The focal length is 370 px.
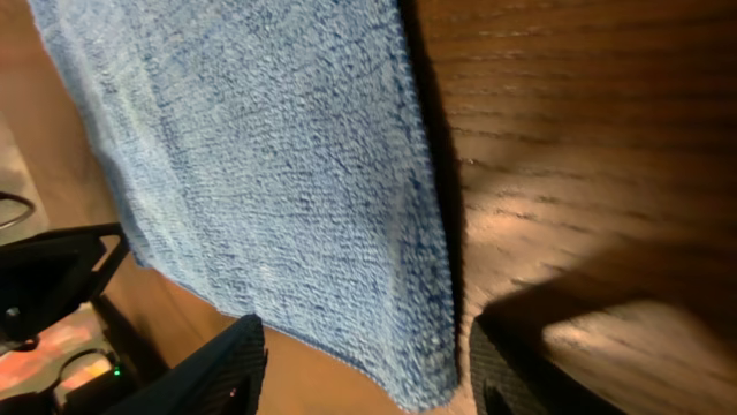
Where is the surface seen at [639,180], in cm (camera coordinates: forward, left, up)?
(6.1, -4.5, 0.4)

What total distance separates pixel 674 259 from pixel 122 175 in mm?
291

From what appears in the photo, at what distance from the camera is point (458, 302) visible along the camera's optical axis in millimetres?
95

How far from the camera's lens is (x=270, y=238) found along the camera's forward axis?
0.149 meters

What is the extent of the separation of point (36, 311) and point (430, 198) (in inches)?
11.63

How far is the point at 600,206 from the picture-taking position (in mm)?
66

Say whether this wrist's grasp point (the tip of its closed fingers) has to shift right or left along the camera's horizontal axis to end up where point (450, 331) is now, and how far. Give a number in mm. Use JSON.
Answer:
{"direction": "right", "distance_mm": 23}

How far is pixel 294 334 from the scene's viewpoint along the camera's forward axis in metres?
0.162

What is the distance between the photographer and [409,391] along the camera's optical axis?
0.109 m

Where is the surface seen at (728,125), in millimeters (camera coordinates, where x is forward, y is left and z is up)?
(52, -51, 11)

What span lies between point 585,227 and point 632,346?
0.081ft

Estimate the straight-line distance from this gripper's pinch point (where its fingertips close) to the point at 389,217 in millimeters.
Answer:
33

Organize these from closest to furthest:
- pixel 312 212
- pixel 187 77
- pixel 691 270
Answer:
1. pixel 691 270
2. pixel 312 212
3. pixel 187 77

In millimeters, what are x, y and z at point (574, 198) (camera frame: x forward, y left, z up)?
(69, -39, 1)

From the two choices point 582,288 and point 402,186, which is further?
point 402,186

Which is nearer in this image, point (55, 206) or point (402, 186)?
point (402, 186)

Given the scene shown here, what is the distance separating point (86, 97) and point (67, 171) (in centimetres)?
21.8

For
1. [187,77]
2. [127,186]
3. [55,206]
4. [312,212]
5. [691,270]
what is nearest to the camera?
[691,270]

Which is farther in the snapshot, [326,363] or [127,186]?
[127,186]

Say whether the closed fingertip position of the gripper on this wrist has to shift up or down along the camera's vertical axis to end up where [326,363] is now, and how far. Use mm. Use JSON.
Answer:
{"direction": "down", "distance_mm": 30}

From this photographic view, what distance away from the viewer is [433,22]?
2.99 inches

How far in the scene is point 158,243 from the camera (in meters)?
0.252

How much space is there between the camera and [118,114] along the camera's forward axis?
0.719ft

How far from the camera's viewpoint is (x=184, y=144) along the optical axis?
0.566ft

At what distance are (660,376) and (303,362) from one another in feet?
0.444

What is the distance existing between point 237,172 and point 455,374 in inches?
4.19

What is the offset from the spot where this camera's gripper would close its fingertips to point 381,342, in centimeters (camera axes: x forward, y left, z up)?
(2.2, -0.5, -0.8)
